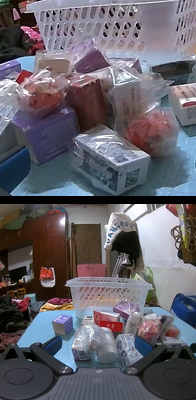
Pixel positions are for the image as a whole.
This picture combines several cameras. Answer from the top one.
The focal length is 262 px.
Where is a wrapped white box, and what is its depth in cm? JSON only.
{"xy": [110, 163], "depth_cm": 18.0}
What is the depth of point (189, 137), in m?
0.24
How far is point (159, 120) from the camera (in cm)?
20.9
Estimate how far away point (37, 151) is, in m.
0.22
